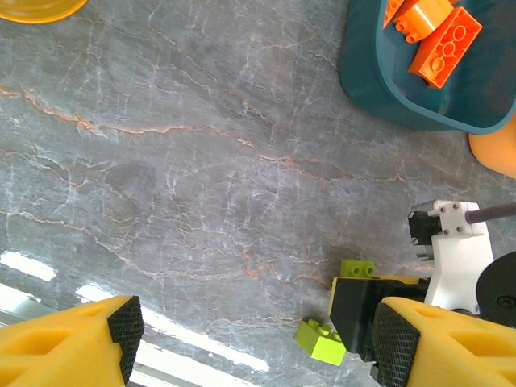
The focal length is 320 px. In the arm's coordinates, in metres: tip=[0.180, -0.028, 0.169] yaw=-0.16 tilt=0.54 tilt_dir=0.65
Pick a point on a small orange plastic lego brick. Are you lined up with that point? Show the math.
Small orange plastic lego brick: pixel (441, 52)
Going straight down, the gripper lands at: (178, 227)
Offset right in the picture ≈ 0.245 m
Offset up in the picture ≈ 0.153 m
Picture right, in the arm's axes = (cos(yaw), sin(yaw)) = (cos(-0.16), sin(-0.16)) = (0.987, -0.159)
Picture up, in the arm's axes = (-sin(yaw), cos(yaw)) = (0.159, 0.987)
Move = offset right × picture right + offset up × picture up = 0.245 × (0.987, -0.159) + 0.153 × (0.159, 0.987) = (0.266, 0.112) m
New position = tip + move = (0.180, -0.028) + (0.266, 0.112) = (0.446, 0.084) m
Distance to move = √(0.266² + 0.112²) = 0.289 m
Lined up (within 0.02 m)? 0.289 ≥ 0.02, so no
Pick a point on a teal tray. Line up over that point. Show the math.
Teal tray: pixel (476, 102)
Going straight down, the gripper lands at: (178, 227)
Offset right in the picture ≈ 0.284 m
Offset up in the picture ≈ 0.107 m
Picture right, in the arm's axes = (cos(yaw), sin(yaw)) = (cos(-0.16), sin(-0.16)) = (0.987, -0.159)
Picture up, in the arm's axes = (-sin(yaw), cos(yaw)) = (0.159, 0.987)
Move = offset right × picture right + offset up × picture up = 0.284 × (0.987, -0.159) + 0.107 × (0.159, 0.987) = (0.297, 0.060) m
New position = tip + move = (0.180, -0.028) + (0.297, 0.060) = (0.477, 0.032) m
Distance to move = √(0.297² + 0.060²) = 0.303 m
Lined up already (within 0.02 m)? 0.303 ≥ 0.02, so no
